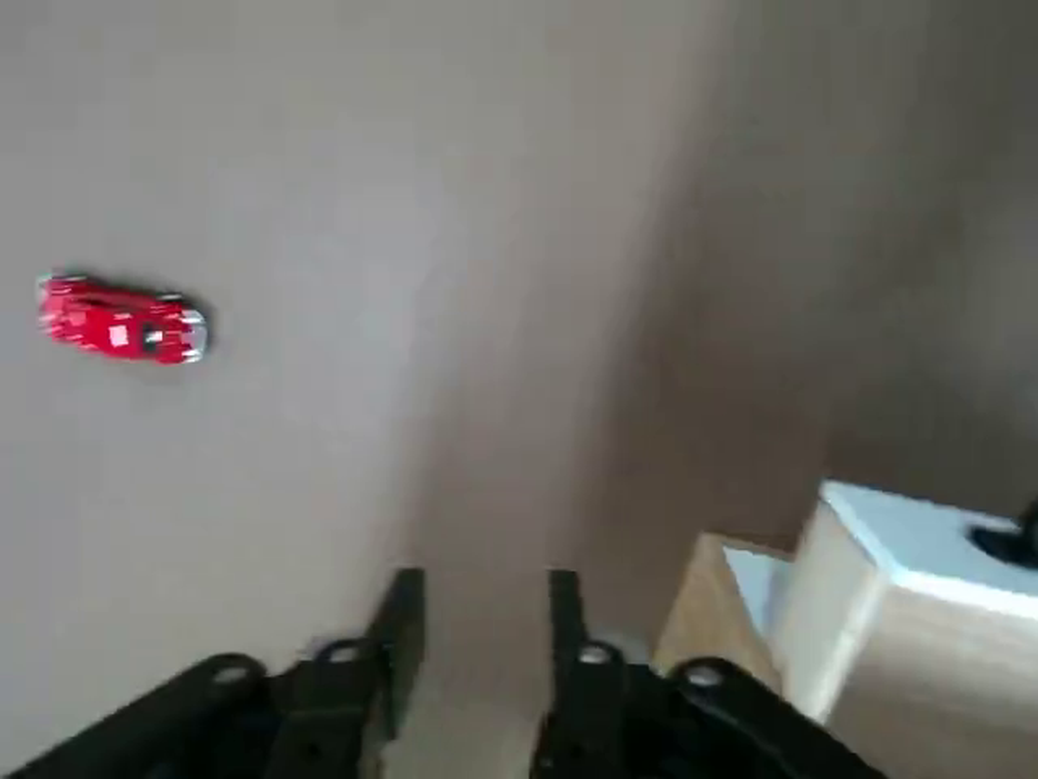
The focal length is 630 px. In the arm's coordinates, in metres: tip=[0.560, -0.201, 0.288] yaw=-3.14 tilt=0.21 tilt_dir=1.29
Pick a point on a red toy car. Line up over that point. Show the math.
Red toy car: pixel (88, 315)
Spot straight below the gripper: (541, 335)
Error right in the picture ≈ -0.300 m
Error up in the picture ≈ 0.018 m
Picture right, in the arm's axes = (cos(yaw), sin(yaw)) = (cos(-3.14), sin(-3.14)) = (-1.000, -0.002)
Picture up, in the arm's axes = (-sin(yaw), cos(yaw)) = (0.002, -1.000)
Move = error right × picture right + error up × picture up = -0.300 × (-1.000, -0.002) + 0.018 × (0.002, -1.000) = (0.300, -0.017) m
New position = tip + move = (0.560, -0.201) + (0.300, -0.017) = (0.860, -0.218) m
Distance to move = √(0.300² + (-0.017)²) = 0.300 m
Already lined up (within 0.02 m)? 0.300 ≥ 0.02, so no
